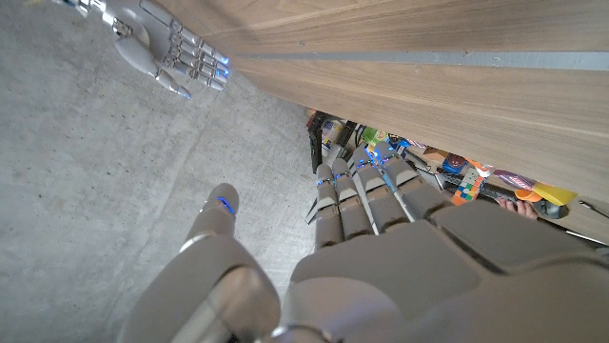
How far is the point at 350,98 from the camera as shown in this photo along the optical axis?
1.708 ft

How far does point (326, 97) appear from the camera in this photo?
57.6cm
